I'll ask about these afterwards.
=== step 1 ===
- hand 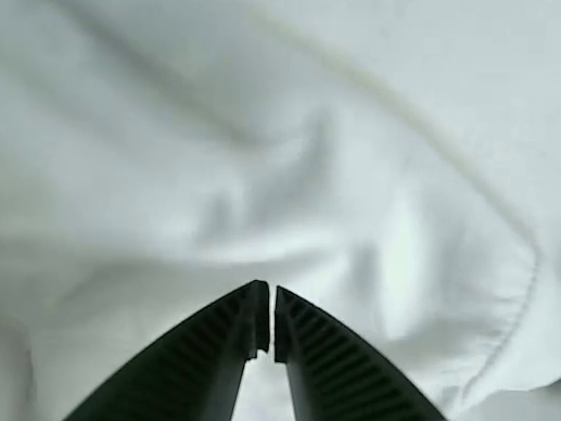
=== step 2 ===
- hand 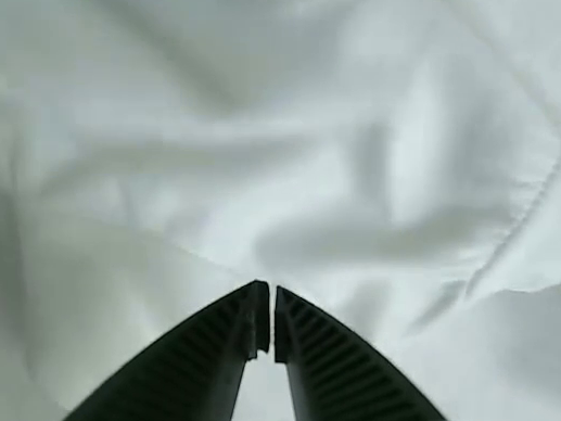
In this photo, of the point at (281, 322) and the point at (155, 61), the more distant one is the point at (155, 61).
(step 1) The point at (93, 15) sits 16.8 centimeters from the camera.
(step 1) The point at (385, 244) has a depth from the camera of 18.4 centimeters.
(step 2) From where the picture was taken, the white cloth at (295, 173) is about 18.1 centimeters away.
